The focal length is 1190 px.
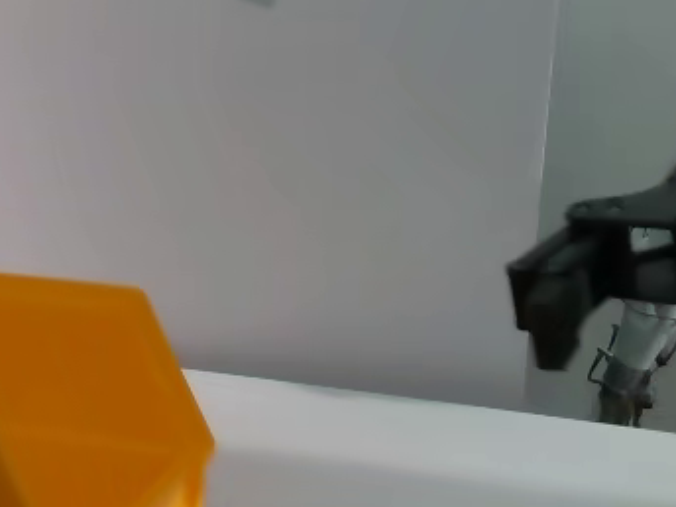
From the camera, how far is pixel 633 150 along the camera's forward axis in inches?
88.99

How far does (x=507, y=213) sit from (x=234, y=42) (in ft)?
0.71

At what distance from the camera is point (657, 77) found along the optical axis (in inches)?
88.09

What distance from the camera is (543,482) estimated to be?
62.5cm

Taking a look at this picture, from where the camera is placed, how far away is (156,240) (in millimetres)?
834

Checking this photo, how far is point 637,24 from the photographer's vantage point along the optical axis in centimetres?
222.9

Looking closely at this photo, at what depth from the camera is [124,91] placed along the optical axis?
822 mm

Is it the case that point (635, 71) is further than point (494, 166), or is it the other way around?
point (635, 71)

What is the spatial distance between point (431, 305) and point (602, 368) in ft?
4.16

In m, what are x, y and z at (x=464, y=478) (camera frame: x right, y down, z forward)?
(0.065, 0.115, 0.621)

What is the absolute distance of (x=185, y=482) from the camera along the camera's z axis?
45.5 centimetres

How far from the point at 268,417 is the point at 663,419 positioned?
5.297ft

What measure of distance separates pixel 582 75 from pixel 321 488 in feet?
5.85

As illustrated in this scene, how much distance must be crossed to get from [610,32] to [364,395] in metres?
1.65

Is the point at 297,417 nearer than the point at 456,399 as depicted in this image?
Yes

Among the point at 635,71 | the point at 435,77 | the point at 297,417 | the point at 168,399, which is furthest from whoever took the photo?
the point at 635,71

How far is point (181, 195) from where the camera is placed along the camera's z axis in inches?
32.52

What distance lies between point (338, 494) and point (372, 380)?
0.768ft

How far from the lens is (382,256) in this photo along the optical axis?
0.81 meters

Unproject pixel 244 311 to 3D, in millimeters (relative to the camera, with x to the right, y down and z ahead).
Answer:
(-64, 40, 830)

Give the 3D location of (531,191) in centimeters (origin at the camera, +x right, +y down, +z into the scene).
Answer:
(12.8, -4.1, 78.8)

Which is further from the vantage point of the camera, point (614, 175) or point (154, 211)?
point (614, 175)

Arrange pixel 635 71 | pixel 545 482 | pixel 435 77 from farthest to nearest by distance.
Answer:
pixel 635 71 > pixel 435 77 > pixel 545 482
